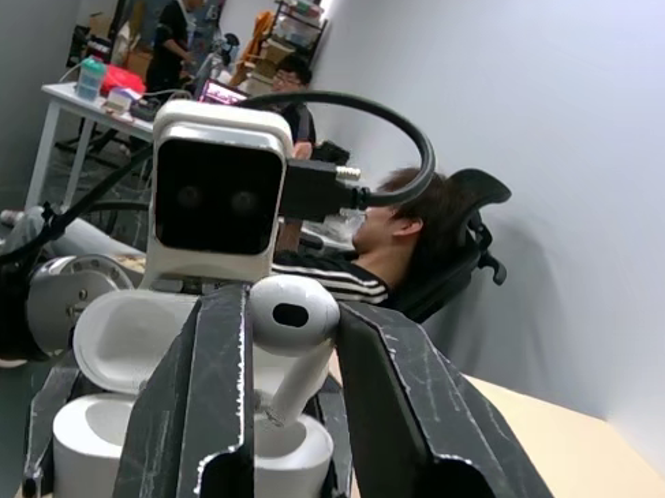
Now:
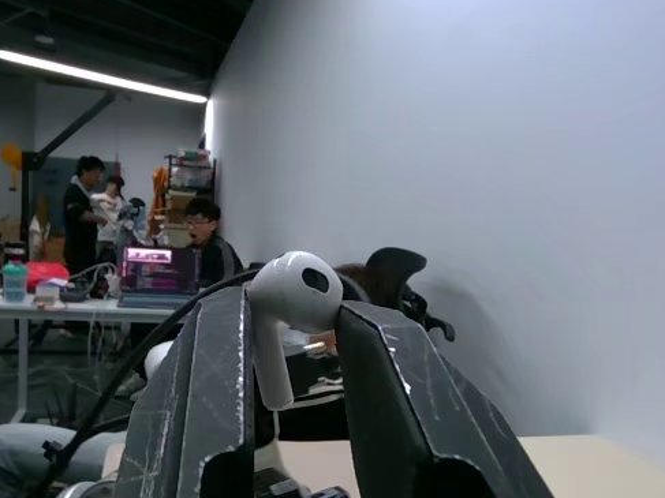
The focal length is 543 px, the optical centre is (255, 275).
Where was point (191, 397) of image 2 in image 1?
on the gripper
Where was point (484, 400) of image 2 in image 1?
on the gripper
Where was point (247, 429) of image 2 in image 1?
on the gripper
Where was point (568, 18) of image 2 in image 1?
out of view
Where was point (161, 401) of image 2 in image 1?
on the gripper
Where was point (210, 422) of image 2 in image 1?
on the gripper
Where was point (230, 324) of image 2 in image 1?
on the gripper
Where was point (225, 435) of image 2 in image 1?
on the gripper
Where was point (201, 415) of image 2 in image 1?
on the gripper
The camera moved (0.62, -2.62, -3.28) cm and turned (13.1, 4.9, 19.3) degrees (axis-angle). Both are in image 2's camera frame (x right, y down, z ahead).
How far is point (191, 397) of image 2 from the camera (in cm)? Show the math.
In image 1: it moves with the camera, so can't triangulate
Depth by eye ~ 6.5 cm
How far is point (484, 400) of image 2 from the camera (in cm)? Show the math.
In image 1: it moves with the camera, so can't triangulate
Depth by eye ~ 6.7 cm
